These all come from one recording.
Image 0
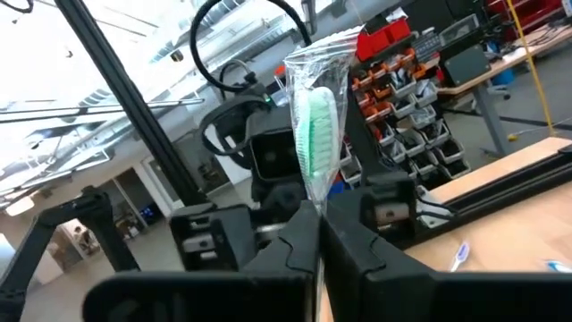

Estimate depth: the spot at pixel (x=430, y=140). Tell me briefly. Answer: Looks like 2.1 metres.
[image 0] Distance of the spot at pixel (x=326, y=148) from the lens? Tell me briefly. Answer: About 0.1 metres from the camera.
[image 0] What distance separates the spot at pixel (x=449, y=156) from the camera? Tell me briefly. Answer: Depth: 2.1 metres.
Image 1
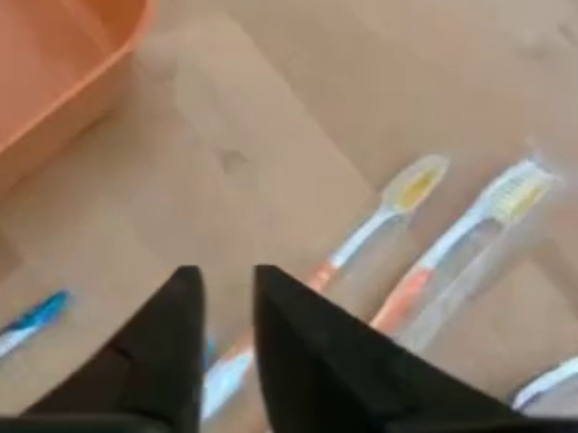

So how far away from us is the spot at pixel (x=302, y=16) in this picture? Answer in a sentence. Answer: It's roughly 0.3 metres from the lens.
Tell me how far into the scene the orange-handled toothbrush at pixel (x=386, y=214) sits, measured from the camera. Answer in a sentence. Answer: I'd say 0.3 metres.
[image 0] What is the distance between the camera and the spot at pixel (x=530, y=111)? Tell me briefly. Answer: Maybe 2.8 metres.
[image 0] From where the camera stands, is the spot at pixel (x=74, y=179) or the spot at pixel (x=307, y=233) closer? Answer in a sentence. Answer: That's the spot at pixel (x=307, y=233).
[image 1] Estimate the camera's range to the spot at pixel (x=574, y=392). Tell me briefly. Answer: 0.3 metres from the camera.
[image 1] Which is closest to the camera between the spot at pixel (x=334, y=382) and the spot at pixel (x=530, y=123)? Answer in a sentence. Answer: Pretty sure it's the spot at pixel (x=334, y=382).
